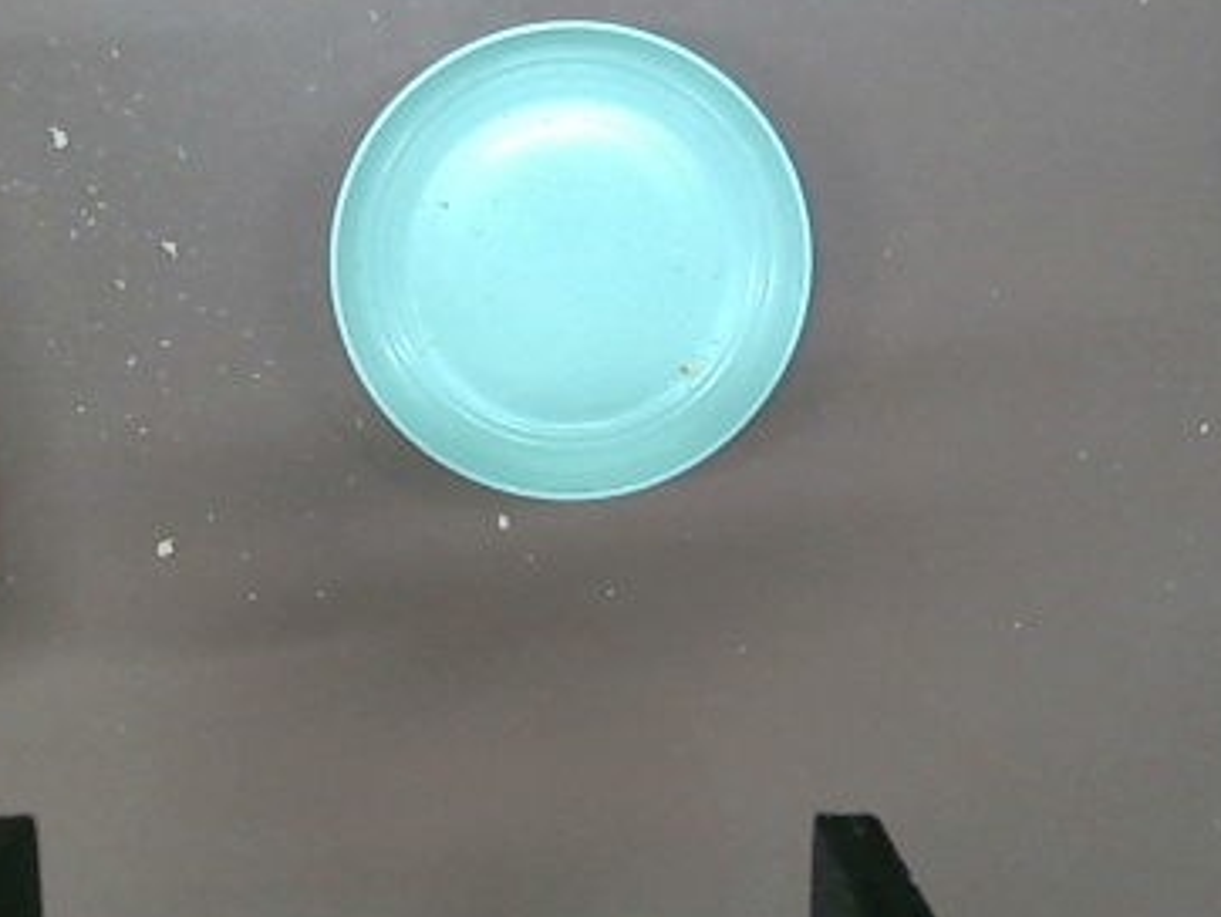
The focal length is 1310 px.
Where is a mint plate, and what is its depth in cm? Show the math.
Pixel: (571, 257)
Edges: (373, 129), (772, 394)
Size in the image = √((772 − 373)² + (394 − 129)²) = 479 px
Physical size ≈ 20.0 cm
Distance = focal length × physical size / size in the image = 1310 × 20.0 / 479 = 54.7 cm
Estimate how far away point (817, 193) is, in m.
0.558
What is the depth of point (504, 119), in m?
0.547
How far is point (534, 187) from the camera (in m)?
0.553
